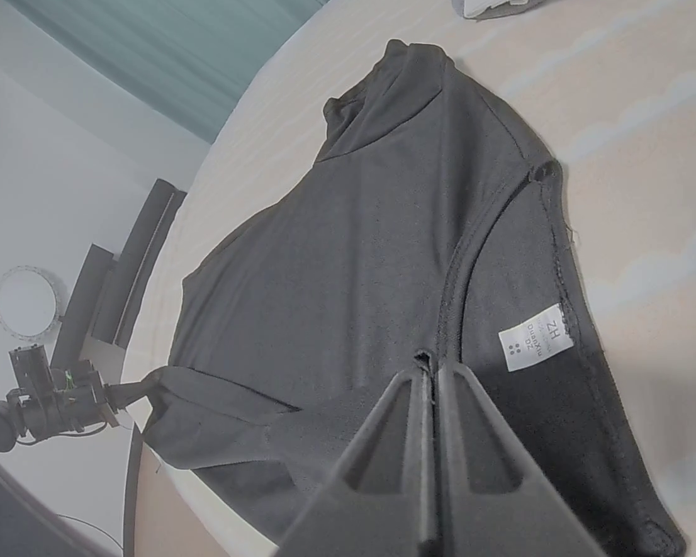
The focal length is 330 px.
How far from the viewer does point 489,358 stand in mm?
136

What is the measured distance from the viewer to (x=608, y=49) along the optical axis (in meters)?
0.120

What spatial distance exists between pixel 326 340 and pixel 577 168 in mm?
181

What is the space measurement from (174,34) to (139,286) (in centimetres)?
159.8

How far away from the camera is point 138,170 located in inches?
88.31

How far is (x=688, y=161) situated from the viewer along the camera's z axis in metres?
0.083

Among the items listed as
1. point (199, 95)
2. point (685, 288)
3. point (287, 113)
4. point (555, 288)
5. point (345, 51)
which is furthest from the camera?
point (199, 95)

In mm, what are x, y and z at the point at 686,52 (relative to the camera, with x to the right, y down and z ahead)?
(171, -108, 81)

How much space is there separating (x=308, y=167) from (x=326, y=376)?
259 mm

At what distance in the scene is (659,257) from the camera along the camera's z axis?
0.091 meters

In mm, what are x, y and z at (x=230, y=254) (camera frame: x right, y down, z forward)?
(-159, -28, 446)

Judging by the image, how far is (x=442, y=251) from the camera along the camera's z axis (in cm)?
17.3

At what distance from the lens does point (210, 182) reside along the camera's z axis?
921 mm

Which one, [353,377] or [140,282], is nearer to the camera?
[353,377]

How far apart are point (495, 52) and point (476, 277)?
7.37 inches

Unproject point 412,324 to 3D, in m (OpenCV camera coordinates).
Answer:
(0.033, 0.024, 0.170)

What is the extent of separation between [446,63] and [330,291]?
0.620 ft

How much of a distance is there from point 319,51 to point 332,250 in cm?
64.0

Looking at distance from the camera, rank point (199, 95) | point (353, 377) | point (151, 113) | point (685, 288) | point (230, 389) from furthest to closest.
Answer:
point (151, 113), point (199, 95), point (230, 389), point (353, 377), point (685, 288)

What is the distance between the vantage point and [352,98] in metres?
0.337

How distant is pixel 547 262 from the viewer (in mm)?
128

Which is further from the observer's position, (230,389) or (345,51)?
(345,51)

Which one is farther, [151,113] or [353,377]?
[151,113]
